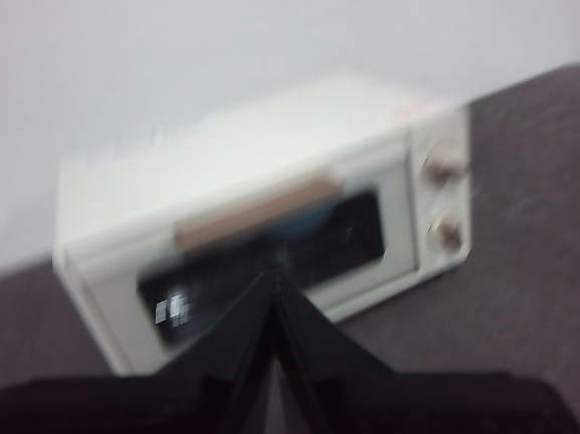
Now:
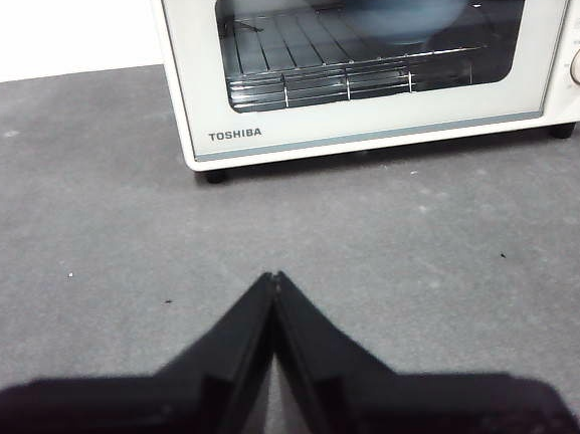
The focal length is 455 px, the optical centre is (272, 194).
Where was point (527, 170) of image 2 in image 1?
[418, 317]
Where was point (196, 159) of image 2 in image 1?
hidden
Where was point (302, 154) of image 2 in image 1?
hidden
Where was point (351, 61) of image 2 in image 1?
hidden
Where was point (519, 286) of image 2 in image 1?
out of view
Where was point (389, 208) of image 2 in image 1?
hidden
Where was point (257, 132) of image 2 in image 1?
hidden
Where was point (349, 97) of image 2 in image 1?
hidden
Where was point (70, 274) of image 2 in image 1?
out of view
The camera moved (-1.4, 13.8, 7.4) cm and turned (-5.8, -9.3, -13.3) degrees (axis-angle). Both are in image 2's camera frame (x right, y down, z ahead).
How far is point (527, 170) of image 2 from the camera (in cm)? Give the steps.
Match in image 1: (418, 317)
Lens distortion: small
With the camera's turn undone = (418, 317) rotated by (5.8, 9.3, 13.3) degrees = (470, 315)
Shift in y = 315 - 170 = 145 px
Pixels from centre = 315 - 194 = 121 px
Depth = (focal length * move down - pixels from centre * move ahead) / shift = (455 * 13.8 - 121 * 7.4) / 145 = (6279 - 895.4) / 145 = 5383.6 / 145 = 37.1 cm
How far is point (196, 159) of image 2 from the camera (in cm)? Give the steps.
Match in image 1: hidden, so can't triangulate
Depth by eye: about 37.1 cm
